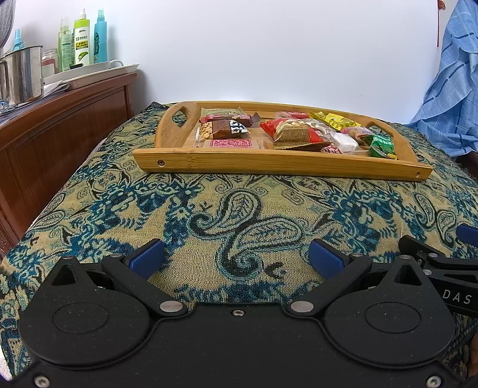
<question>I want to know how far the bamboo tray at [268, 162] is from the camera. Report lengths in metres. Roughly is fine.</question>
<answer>approx. 0.22 metres</answer>
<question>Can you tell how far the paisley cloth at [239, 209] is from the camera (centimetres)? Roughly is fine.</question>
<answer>approx. 18 centimetres</answer>
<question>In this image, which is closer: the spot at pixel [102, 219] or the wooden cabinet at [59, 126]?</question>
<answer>the spot at pixel [102, 219]</answer>
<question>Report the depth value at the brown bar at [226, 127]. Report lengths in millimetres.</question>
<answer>approx. 280 millimetres</answer>
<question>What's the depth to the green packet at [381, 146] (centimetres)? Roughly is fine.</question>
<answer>approx. 24 centimetres</answer>
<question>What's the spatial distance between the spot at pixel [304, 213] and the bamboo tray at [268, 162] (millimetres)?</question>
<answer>approx. 65 millimetres</answer>
